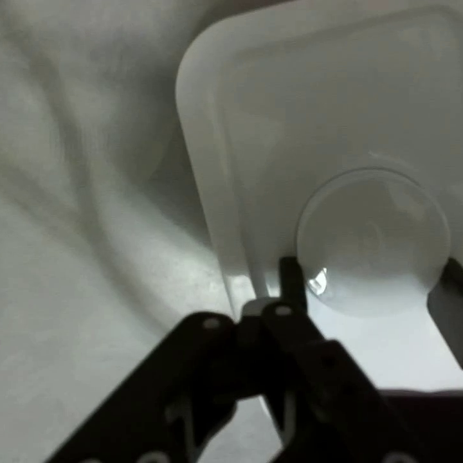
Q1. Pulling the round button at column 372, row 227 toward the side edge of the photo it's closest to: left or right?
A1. right

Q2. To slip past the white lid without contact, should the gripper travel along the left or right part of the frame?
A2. left

